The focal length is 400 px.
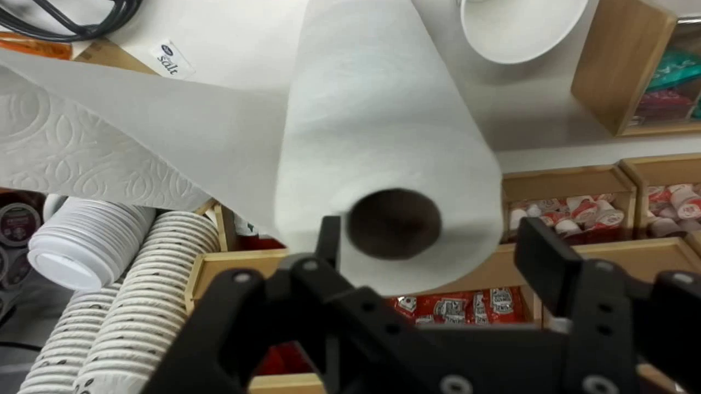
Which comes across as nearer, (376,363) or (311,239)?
(376,363)

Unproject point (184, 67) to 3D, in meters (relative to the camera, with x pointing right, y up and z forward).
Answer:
(-0.174, 0.135, 0.413)

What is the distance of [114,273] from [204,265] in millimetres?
121

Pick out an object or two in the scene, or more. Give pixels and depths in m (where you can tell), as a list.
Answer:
- salt packet [172,61]: 0.409 m
- paper towel [378,132]
- loose sheet [224,120]

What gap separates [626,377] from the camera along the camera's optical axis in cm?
7.1

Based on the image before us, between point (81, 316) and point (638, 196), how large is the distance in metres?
0.647

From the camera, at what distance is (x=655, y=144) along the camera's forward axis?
0.495 m

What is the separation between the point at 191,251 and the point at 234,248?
0.172 ft

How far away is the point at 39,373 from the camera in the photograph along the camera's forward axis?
385 mm

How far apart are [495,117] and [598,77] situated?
11.0 centimetres

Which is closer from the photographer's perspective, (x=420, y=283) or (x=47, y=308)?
(x=420, y=283)

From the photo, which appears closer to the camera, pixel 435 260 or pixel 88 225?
pixel 435 260

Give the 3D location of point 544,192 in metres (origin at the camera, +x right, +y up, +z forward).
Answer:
(0.236, 0.008, 0.500)

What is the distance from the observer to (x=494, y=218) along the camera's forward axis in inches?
6.49

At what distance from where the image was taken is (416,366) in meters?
0.073

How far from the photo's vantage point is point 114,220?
449 millimetres

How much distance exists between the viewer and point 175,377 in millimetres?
78

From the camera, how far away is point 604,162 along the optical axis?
0.517 meters
